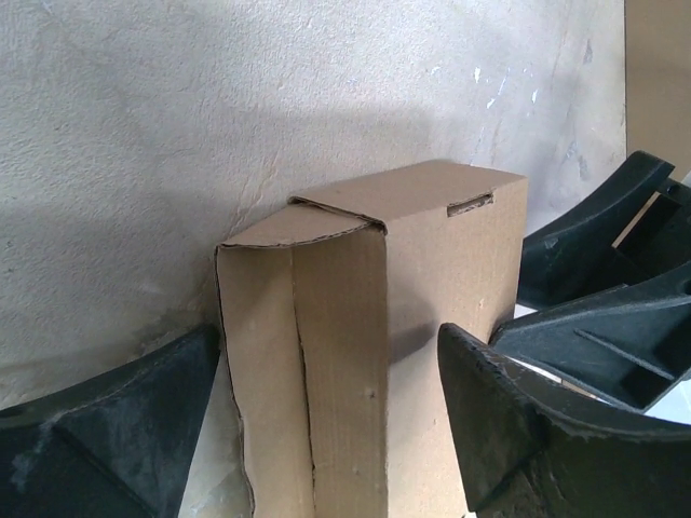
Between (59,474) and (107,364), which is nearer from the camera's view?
(59,474)

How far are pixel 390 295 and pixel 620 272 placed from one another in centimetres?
16.3

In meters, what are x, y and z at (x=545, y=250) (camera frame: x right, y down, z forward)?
(0.103, -0.006, 0.221)

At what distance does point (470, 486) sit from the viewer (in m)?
0.111

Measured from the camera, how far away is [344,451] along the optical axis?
168 millimetres

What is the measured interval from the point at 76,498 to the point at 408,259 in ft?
0.323

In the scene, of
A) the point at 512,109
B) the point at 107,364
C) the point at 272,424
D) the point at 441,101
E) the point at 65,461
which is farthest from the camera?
the point at 512,109

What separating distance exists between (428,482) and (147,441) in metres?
0.130

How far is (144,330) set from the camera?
0.440 feet

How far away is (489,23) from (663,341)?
178mm

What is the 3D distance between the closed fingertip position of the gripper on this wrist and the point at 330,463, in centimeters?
6.7

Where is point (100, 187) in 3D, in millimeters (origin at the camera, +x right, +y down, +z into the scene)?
(-69, -21, 115)

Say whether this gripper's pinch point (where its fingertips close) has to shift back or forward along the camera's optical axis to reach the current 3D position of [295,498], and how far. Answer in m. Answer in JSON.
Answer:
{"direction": "forward", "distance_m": 0.033}

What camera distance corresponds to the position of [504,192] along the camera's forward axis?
0.166 metres

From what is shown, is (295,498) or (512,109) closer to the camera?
(295,498)

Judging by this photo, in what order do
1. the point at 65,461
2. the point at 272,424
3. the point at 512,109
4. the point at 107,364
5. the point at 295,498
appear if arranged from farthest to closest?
the point at 512,109, the point at 295,498, the point at 272,424, the point at 107,364, the point at 65,461

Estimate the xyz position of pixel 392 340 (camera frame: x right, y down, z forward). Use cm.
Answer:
(1.3, 2.5, 13.6)

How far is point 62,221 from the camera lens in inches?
4.38

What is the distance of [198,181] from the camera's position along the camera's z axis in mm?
134

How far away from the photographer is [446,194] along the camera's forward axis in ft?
0.496

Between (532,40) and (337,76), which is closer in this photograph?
(337,76)

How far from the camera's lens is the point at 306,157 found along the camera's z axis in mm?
160

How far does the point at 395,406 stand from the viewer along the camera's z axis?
0.484ft

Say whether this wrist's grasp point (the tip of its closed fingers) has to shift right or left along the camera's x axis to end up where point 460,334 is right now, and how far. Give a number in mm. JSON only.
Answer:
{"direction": "right", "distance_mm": 42}

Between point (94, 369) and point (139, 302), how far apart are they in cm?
2.4

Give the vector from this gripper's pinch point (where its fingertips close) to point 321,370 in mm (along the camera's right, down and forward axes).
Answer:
(-3, 17, 15)

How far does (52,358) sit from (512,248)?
170mm
